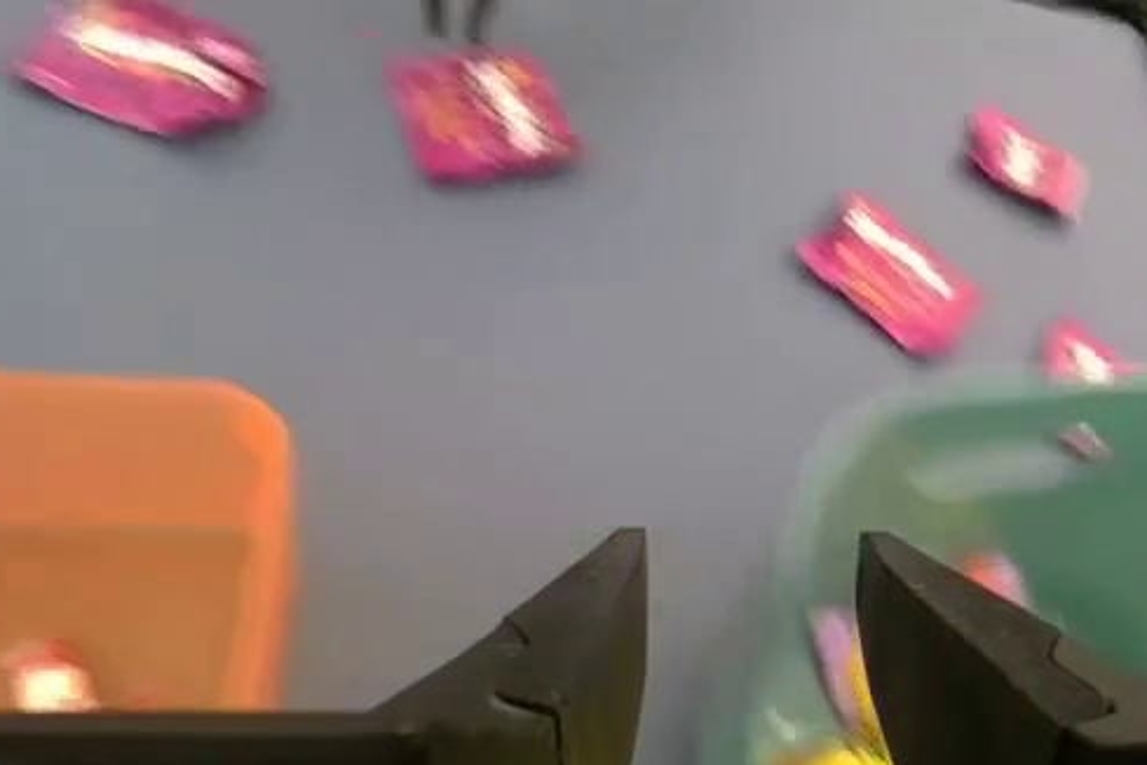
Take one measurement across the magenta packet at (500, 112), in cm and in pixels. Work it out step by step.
Physical size ≈ 7.3 cm
Endpoints: (404, 125), (560, 104)
Size in pixels = sqrt((560 - 404)^2 + (125 - 104)^2) = 157 px
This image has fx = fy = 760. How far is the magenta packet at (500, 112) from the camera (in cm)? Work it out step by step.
Distance from the camera = focal length * physical size / size in pixels = 760 * 7.3 / 157 = 35.3 cm
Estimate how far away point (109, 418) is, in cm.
17.3
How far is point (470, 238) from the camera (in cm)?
30.5
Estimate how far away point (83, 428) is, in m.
0.174
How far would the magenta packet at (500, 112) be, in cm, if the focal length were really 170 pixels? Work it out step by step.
Distance from the camera = focal length * physical size / size in pixels = 170 * 7.3 / 157 = 7.9 cm
